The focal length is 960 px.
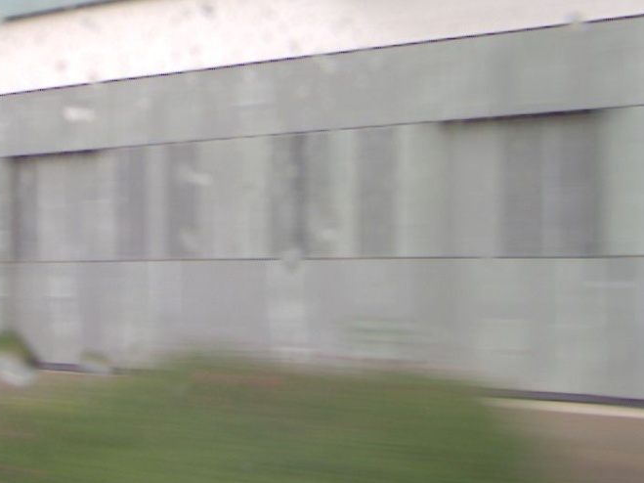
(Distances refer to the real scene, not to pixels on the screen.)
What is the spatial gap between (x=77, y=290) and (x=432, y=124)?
4.45 metres

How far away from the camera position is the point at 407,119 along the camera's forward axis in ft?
32.0

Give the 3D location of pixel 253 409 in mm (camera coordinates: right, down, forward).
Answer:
(-325, 753, 4509)

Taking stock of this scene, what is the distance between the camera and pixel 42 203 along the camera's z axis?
11.3m

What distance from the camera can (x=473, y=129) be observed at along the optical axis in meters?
9.70

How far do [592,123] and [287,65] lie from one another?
2.91 m

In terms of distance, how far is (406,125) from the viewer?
32.0 feet

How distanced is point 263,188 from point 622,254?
340 centimetres

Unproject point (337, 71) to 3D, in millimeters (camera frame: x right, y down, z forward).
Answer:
(114, -1646, 10004)

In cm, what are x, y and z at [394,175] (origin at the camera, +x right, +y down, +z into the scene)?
(65, -62, 976)

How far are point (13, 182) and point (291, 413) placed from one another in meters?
8.25

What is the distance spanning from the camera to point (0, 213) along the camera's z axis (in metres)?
11.4

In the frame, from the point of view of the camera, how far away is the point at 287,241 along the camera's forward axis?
33.5 feet

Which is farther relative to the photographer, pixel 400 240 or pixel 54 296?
pixel 54 296

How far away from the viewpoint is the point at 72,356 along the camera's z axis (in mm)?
11115

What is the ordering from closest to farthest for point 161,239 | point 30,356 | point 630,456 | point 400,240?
point 630,456, point 400,240, point 161,239, point 30,356

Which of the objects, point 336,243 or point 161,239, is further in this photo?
point 161,239

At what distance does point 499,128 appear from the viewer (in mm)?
9622

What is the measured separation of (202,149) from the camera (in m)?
10.5

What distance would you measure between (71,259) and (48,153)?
49.2 inches

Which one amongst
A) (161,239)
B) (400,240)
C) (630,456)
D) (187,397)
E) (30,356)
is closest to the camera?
(187,397)

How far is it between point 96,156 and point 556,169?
4966 millimetres
